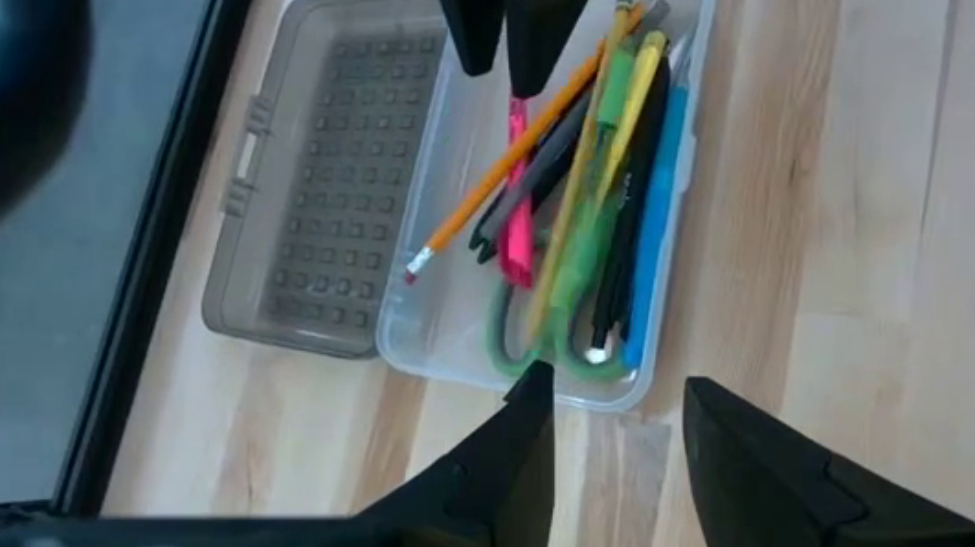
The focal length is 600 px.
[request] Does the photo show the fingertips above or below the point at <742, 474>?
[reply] above
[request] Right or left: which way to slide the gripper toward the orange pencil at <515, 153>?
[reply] left
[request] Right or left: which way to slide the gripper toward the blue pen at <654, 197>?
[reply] right
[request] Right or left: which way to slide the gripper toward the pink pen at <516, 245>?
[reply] left
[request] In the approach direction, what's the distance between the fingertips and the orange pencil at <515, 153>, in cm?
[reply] 19.9 centimeters
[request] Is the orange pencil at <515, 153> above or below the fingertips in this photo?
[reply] above
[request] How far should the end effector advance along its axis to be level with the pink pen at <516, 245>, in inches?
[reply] 7.1 inches
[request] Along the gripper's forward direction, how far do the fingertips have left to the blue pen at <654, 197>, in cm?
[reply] 17.2 centimeters
